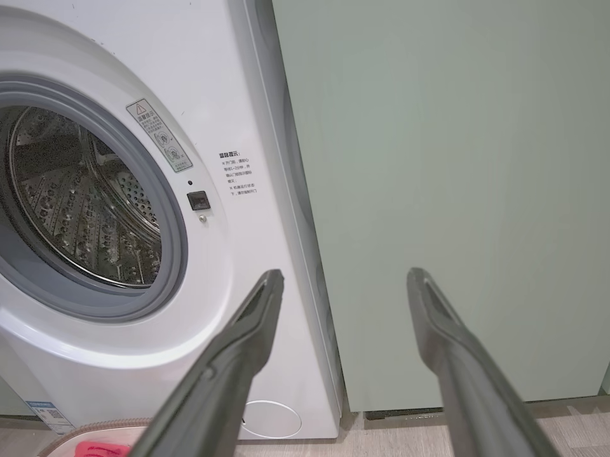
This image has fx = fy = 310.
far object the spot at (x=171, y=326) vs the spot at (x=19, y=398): The spot at (x=19, y=398)
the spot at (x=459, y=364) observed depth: 64 millimetres
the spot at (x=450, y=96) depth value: 306 millimetres
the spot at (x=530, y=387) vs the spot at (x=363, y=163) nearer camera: The spot at (x=363, y=163)
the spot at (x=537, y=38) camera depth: 274 millimetres
